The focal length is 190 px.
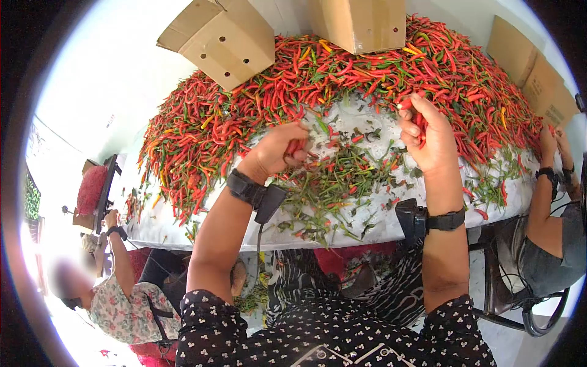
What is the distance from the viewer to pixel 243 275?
1025mm

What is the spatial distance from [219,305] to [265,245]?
0.15 metres

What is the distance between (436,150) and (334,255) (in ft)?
2.55

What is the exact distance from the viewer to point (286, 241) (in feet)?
1.09

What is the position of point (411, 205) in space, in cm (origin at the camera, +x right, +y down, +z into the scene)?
(14.2, 1.6, 23.8)

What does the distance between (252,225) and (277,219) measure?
53mm

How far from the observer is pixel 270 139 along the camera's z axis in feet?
0.88

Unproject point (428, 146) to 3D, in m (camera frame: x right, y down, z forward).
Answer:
(0.148, -0.059, 0.196)

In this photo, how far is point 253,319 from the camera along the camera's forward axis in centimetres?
94.1

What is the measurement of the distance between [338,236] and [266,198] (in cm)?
14.1

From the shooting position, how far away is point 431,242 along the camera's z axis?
23.4 cm

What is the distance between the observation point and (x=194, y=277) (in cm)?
22.0

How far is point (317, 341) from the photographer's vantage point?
0.19 metres

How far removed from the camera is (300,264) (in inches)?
20.40

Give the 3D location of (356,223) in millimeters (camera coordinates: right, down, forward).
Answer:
(81, 51, 323)

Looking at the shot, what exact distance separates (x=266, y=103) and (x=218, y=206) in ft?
1.00

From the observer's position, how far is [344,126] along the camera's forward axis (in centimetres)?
39.4

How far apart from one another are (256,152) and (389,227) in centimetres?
25.3
